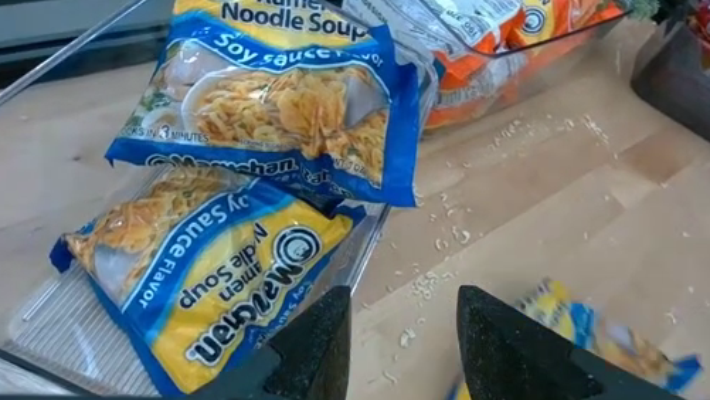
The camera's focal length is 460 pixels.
(1) How much further away from here is the point at (644, 23) than the point at (136, 223)? Give it in cm. Round it. Digits only.
Solution: 42
(2) Camera-wise, the point at (150, 220) or the point at (513, 284), which is closer?
Solution: point at (150, 220)
(3) Find the distance between the point at (639, 114) and the camera. Give it in cm. Round it. Digits only.
Solution: 51
